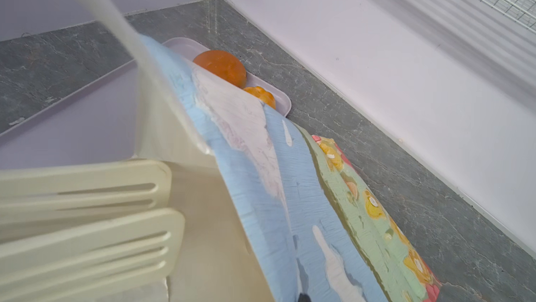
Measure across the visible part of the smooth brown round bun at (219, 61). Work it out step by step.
Physical size ≈ 8.3 cm
Endpoints: (202, 52), (246, 76)
Apparent size = √((246 − 202)² + (76 − 52)²) = 50 px
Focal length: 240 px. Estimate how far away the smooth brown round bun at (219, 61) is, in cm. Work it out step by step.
Depth = focal length × physical size ÷ apparent size = 240 × 8.3 ÷ 50 = 39.8 cm
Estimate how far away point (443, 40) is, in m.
0.40
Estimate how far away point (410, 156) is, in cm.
48.7
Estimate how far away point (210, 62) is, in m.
0.41
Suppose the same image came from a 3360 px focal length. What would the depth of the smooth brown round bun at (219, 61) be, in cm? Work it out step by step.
Depth = focal length × physical size ÷ apparent size = 3360 × 8.3 ÷ 50 = 557.8 cm
